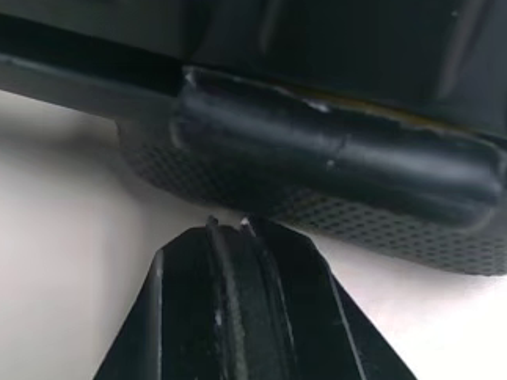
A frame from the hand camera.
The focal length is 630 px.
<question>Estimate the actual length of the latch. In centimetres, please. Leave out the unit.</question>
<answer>3.6</answer>
